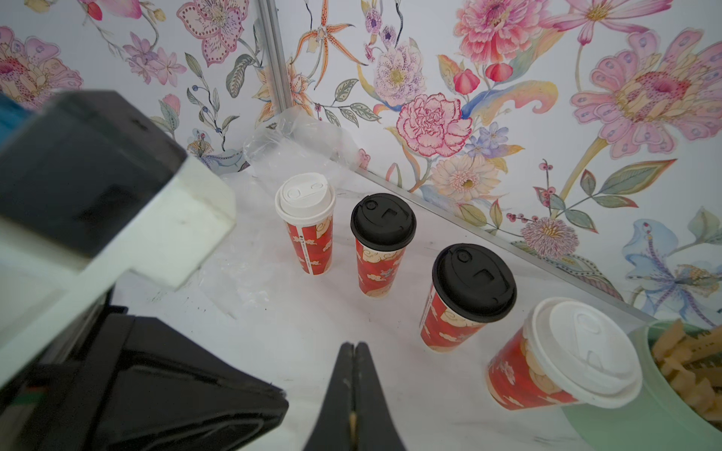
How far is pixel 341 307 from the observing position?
439 mm

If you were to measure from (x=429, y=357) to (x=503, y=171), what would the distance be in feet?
1.14

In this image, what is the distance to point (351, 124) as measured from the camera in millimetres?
662

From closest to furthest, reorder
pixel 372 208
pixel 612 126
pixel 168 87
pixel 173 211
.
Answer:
pixel 173 211
pixel 372 208
pixel 612 126
pixel 168 87

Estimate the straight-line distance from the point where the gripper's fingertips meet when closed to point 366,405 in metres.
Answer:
0.03

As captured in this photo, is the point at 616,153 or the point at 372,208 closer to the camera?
the point at 372,208

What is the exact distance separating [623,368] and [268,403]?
29.2cm

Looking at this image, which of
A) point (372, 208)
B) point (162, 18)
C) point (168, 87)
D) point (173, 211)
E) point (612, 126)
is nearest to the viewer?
point (173, 211)

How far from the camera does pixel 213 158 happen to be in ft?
2.22

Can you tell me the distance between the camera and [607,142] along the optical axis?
1.228 feet

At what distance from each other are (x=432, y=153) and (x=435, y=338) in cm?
36.2

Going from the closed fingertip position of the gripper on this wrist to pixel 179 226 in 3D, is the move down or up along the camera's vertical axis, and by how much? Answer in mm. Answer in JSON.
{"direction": "up", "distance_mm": 48}

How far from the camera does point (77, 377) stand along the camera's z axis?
81 millimetres

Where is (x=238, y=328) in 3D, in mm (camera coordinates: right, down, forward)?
(-189, 172, 416)

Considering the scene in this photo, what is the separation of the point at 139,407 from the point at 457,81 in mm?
536

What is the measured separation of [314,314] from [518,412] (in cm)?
32.0

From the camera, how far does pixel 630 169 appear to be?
1.231 feet

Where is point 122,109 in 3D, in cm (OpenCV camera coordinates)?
(-6.0, -2.6, 6.6)

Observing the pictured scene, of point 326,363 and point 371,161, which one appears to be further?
point 371,161

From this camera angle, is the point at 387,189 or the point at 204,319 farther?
the point at 387,189

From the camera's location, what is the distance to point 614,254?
0.45 m

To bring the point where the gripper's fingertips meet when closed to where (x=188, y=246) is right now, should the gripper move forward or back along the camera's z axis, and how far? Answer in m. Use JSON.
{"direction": "back", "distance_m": 0.034}

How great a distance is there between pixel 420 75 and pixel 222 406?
1.766 feet

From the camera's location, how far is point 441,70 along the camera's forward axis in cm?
46.0

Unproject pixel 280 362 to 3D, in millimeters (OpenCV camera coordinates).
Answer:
(-110, 207, 384)

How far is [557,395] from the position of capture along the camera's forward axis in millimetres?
243

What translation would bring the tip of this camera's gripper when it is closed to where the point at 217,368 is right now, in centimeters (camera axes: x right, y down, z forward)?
(-5.9, 1.1, 1.4)
